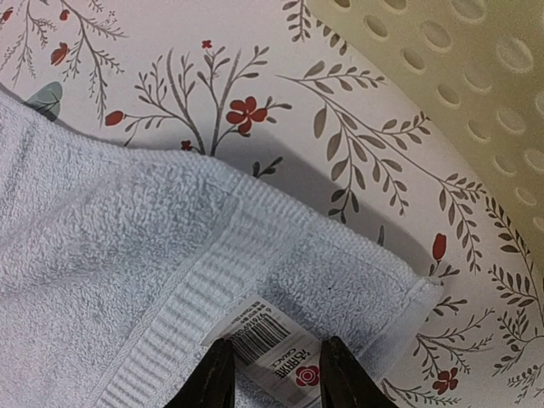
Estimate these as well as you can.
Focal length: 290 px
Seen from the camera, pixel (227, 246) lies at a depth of 93 mm.
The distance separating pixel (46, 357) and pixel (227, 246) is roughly 106 mm.
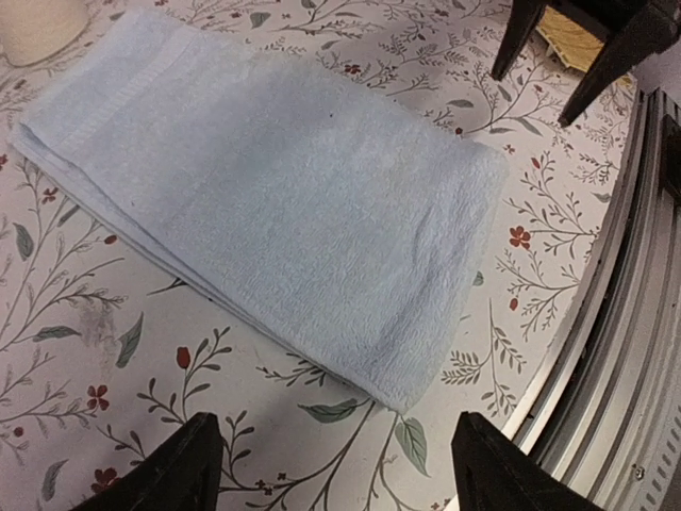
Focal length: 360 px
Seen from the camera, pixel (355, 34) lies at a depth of 296 mm.
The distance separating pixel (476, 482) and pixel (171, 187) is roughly 209 mm.
